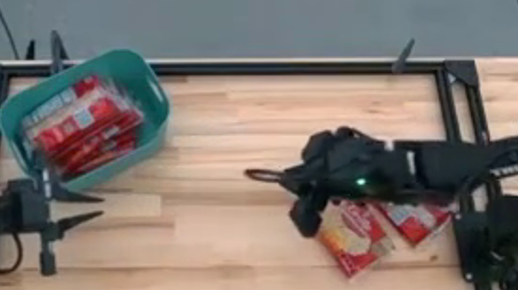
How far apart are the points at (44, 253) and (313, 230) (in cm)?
37.6
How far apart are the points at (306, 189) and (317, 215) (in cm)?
4.7
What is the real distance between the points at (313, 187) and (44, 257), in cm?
39.5
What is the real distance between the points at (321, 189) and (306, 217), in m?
0.066
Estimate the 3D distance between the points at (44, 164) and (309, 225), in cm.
38.1
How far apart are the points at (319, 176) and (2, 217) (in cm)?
43.7
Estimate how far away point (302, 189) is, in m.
0.875
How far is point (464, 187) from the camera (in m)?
0.749
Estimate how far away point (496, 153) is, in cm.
73.4
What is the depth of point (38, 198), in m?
0.789
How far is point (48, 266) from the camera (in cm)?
82.5
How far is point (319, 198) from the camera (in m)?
0.865
